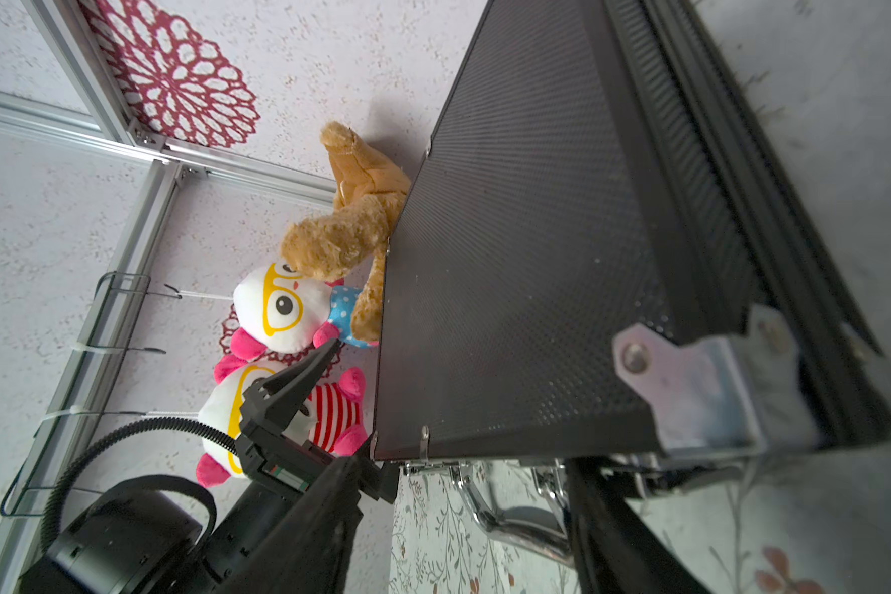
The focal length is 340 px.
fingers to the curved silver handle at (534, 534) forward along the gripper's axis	39 mm
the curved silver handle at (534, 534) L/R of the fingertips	right
